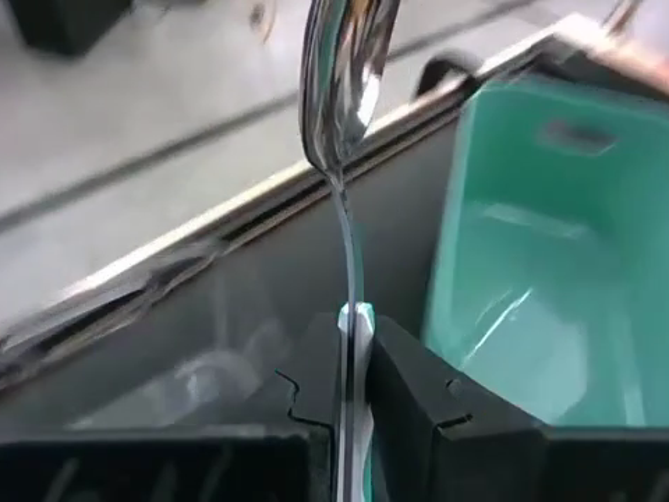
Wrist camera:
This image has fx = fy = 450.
Q1. What's the distance to point (421, 32) from the camera position?
(A) 72.1 centimetres
(B) 241.8 centimetres
(C) 132.0 centimetres
(D) 442.9 centimetres
A1. (B)

Q2. Is the teal bin at pixel (573, 251) more distant from the camera than 50 centimetres?
(A) No
(B) Yes
A2. (A)

Q3. Estimate the distance that separates the teal bin at pixel (573, 251) and point (563, 55).
(A) 33.8 centimetres
(B) 15.5 centimetres
A3. (A)

Q4. distance point (647, 204) and point (276, 115)
(A) 165.3 centimetres
(B) 247.4 centimetres
A4. (A)

Q5. I'd like the distance from the camera to point (535, 465).
(A) 2.1 centimetres
(B) 3.7 centimetres
(C) 1.2 centimetres
(D) 0.7 centimetres
A5. (B)

